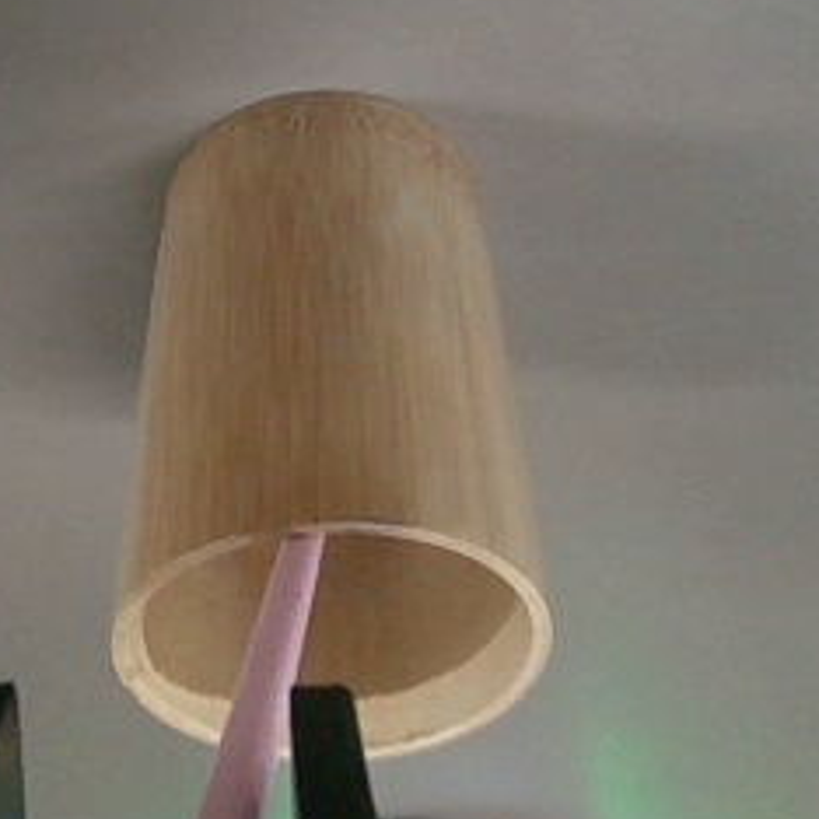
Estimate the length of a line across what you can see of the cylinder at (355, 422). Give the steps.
Real size ≈ 7.8 cm
Opposite edges: (142, 405), (515, 436)
Size in pixels = sqrt((515 - 142)^2 + (436 - 405)^2) = 374 px
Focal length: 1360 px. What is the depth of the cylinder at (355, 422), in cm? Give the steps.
Distance from the camera = focal length * real size / size in pixels = 1360 * 7.8 / 374 = 28.4 cm
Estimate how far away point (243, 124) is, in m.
0.32
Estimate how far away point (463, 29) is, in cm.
30.7
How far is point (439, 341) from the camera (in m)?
0.28
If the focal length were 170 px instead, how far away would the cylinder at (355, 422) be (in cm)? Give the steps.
Distance from the camera = focal length * real size / size in pixels = 170 * 7.8 / 374 = 3.5 cm
